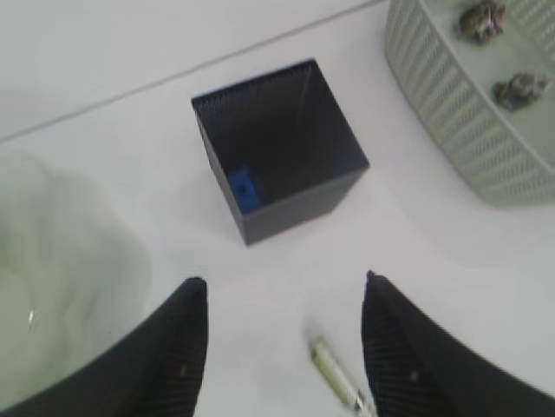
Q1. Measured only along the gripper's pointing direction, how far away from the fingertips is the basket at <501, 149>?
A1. 156 mm

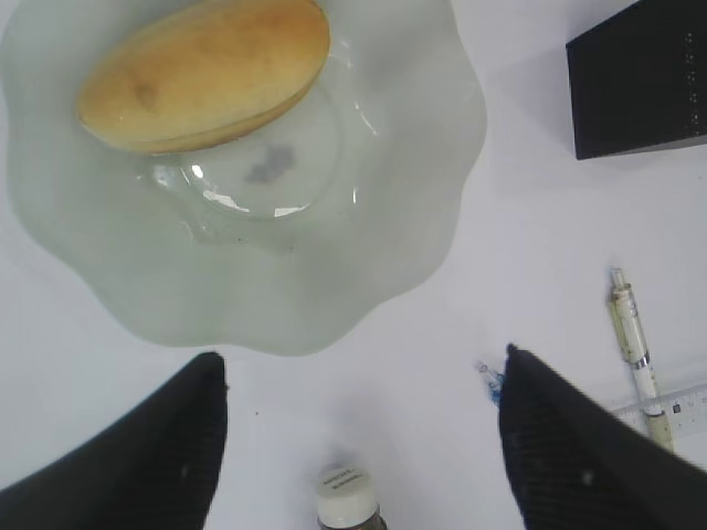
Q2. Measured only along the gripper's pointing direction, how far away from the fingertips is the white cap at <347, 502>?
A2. 111 mm

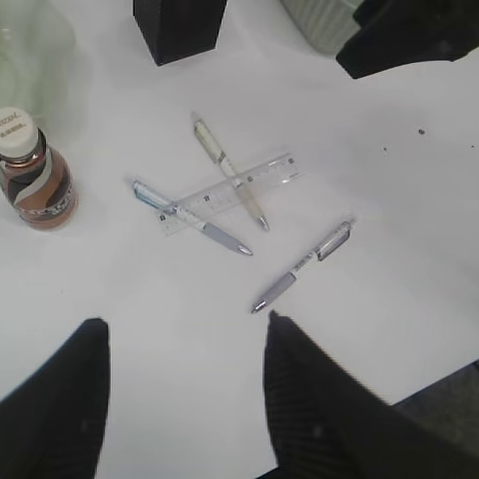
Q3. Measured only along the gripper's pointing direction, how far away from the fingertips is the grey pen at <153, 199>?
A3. 370 mm

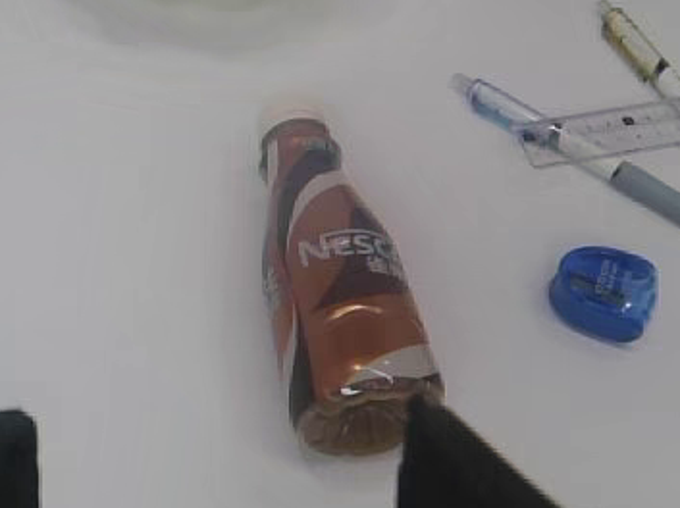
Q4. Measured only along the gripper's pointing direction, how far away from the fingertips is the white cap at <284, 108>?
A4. 325 mm

